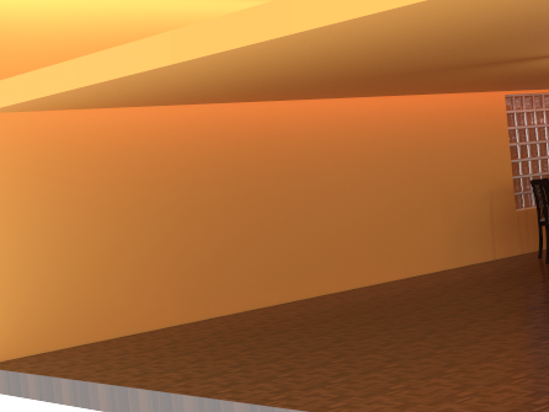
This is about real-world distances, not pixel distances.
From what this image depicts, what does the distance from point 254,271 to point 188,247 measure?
28.2 inches

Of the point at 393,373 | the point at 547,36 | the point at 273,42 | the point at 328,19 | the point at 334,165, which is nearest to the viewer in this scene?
the point at 328,19

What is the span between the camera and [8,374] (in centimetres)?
720

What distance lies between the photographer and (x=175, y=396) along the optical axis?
579cm

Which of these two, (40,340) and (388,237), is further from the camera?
(388,237)

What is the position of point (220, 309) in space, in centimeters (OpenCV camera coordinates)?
(-44, 85, 899)

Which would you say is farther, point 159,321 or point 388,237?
point 388,237

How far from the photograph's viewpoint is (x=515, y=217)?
11.7 metres

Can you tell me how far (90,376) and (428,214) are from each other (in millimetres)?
5014

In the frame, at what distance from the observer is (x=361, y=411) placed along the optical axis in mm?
4914

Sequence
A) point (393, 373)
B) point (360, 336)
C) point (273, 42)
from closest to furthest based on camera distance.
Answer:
point (273, 42)
point (393, 373)
point (360, 336)

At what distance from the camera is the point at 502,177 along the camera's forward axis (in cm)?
1158

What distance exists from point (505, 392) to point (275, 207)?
464 centimetres

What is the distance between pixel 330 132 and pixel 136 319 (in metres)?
2.67

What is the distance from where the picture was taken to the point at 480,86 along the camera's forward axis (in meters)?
9.88

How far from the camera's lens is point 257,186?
367 inches

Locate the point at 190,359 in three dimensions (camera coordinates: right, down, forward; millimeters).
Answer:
(-534, 974, 6884)

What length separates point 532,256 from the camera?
37.4 feet

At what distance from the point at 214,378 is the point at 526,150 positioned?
22.1 feet

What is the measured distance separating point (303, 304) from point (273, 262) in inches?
18.0

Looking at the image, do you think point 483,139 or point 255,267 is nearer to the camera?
point 255,267

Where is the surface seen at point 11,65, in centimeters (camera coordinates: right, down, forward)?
(-189, -101, 784)

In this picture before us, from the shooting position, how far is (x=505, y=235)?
455 inches
